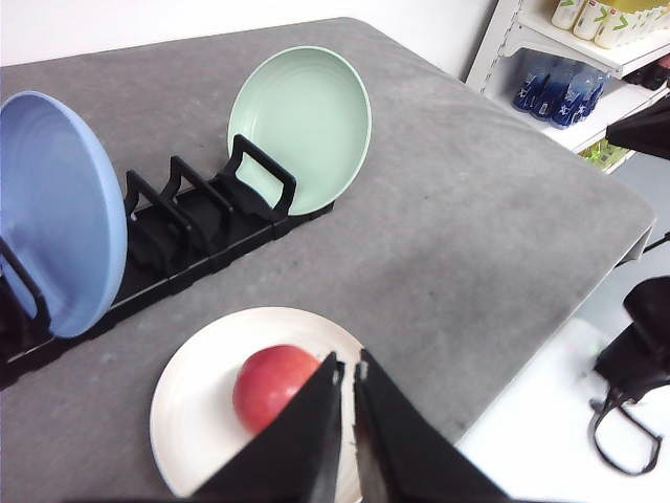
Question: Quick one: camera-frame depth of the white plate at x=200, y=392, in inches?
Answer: 16.6

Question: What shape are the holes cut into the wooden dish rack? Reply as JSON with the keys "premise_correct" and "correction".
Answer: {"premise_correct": false, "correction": "The dish rack is black and does not look wooden; it has upright loop-shaped dividers."}

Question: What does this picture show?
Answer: A dark gripper reaches over a grey table holding a round red fruit on a white plate and a black rack with blue and green plates, with stocked shelves in the background.

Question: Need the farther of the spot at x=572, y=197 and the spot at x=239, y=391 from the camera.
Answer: spot at x=572, y=197

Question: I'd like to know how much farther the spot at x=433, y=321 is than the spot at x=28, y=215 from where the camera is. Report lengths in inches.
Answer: 4.2

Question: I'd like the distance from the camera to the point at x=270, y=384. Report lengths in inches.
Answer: 14.9

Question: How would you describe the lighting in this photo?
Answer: Bright and even

